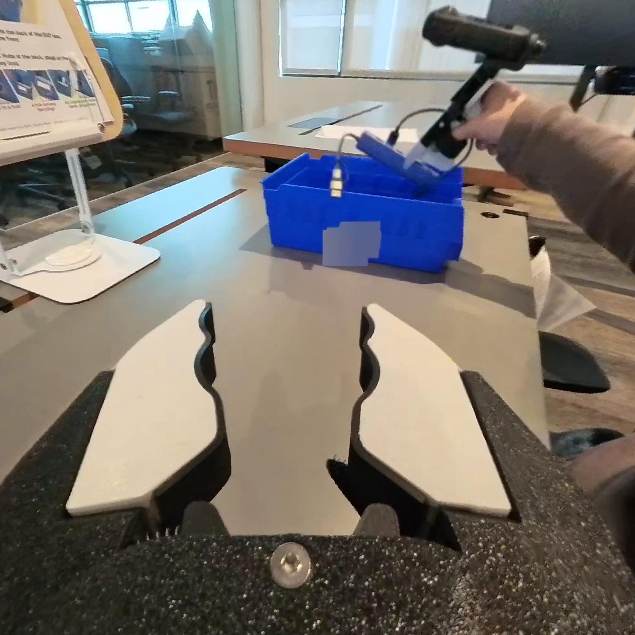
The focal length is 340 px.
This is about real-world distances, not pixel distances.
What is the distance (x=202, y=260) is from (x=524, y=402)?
0.447m

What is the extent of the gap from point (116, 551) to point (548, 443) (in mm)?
331

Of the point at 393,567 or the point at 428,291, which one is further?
the point at 428,291

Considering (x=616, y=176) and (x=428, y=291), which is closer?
(x=616, y=176)

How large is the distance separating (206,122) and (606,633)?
182.08 inches

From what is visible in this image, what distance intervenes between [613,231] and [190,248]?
53.9 cm

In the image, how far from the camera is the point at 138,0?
13.018 ft

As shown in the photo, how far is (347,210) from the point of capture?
48.8 centimetres

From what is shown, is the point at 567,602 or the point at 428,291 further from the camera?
the point at 428,291

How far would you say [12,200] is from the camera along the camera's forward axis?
2436 mm

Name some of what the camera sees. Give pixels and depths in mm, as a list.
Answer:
- sign stand [69,259]: 477 mm
- hub [383,153]: 540 mm
- blue bin [403,232]: 485 mm

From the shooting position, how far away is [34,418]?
273 mm

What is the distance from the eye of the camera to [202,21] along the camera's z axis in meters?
3.579

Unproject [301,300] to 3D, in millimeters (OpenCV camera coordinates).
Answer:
(-24, -21, 442)

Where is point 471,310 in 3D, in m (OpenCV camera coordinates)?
(0.189, -0.007, 0.444)

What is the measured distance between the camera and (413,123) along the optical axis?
121.8cm

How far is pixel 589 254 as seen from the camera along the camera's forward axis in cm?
227.7

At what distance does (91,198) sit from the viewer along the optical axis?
8.940 ft
